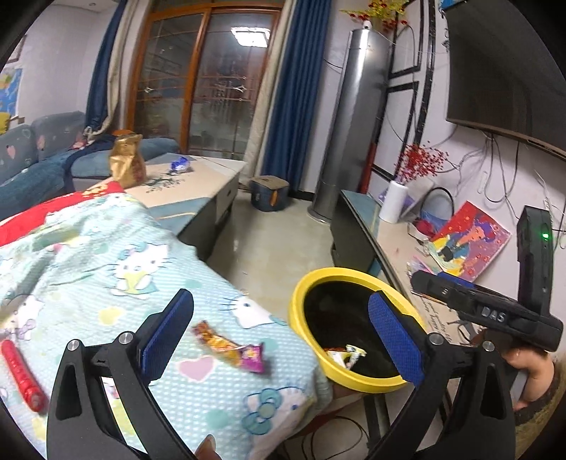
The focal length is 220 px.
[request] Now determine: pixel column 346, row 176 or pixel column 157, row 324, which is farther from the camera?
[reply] pixel column 346, row 176
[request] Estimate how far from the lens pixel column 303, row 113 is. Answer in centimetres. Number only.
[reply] 175
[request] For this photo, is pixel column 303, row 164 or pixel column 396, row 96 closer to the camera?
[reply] pixel column 396, row 96
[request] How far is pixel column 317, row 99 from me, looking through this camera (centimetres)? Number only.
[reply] 176
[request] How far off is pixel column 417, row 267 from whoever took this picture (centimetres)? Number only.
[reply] 60
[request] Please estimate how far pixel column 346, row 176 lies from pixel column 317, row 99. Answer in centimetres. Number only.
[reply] 81
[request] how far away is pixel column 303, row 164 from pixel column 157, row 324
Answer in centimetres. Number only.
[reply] 206
